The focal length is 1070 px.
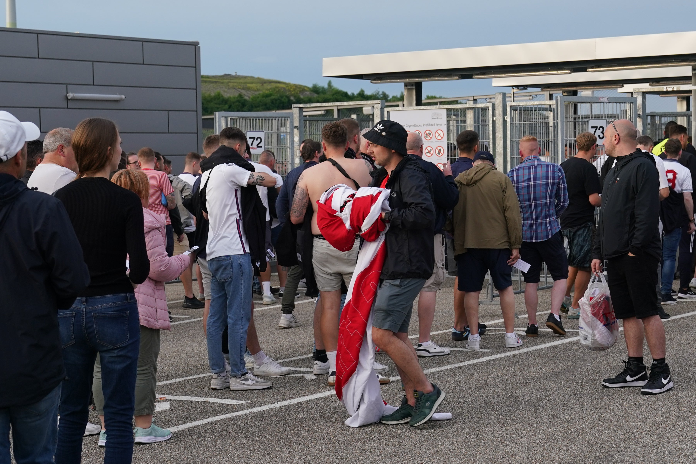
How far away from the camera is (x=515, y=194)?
32.0ft

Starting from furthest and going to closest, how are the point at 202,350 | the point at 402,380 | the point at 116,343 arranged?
1. the point at 202,350
2. the point at 402,380
3. the point at 116,343

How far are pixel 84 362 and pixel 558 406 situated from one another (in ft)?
11.9

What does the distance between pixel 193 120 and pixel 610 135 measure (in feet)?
52.1

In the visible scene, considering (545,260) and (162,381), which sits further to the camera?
(545,260)

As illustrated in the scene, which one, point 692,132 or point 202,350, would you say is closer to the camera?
point 202,350

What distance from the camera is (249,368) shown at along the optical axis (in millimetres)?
9010

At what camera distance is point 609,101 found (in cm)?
1491

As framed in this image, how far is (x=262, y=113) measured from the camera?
18.0 m

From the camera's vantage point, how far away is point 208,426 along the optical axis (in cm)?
699

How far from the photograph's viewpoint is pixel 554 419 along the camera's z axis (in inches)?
270

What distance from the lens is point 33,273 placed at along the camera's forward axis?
12.9ft

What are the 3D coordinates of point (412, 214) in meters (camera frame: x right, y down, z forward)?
(0.41, -0.11, 6.71)

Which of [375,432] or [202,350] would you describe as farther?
[202,350]

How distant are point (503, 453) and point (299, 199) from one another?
2854mm

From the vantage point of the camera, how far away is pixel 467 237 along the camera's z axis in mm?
9726

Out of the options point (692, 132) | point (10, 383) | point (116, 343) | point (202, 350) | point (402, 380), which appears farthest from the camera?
point (692, 132)

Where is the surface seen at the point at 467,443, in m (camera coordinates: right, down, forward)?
(0.71, 1.26, 6.35)

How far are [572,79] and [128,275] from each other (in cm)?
2036

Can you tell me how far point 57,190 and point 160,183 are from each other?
2.78 m

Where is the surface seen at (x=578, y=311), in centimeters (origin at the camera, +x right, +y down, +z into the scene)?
(234, 80, 1089)

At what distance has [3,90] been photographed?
1936 cm

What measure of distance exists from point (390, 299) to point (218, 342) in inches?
80.0
